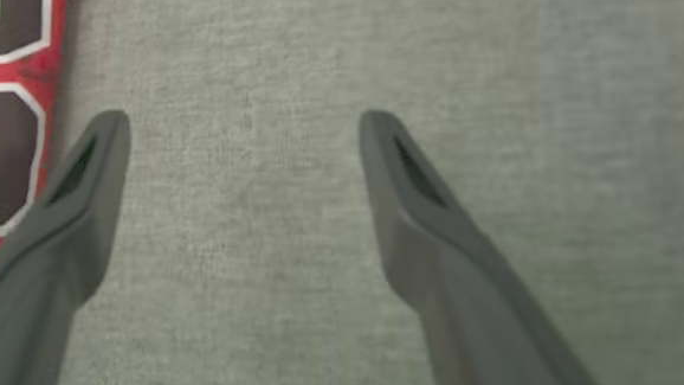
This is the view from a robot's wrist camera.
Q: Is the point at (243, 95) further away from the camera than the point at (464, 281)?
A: yes
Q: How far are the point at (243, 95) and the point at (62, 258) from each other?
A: 0.089 m
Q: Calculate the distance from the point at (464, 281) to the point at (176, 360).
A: 0.094 m
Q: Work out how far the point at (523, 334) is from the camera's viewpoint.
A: 0.074 m
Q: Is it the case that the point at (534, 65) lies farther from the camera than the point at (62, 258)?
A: yes
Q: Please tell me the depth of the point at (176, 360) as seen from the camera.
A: 0.149 m
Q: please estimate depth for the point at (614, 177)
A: 0.140 m
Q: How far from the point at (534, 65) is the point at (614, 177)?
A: 0.030 m
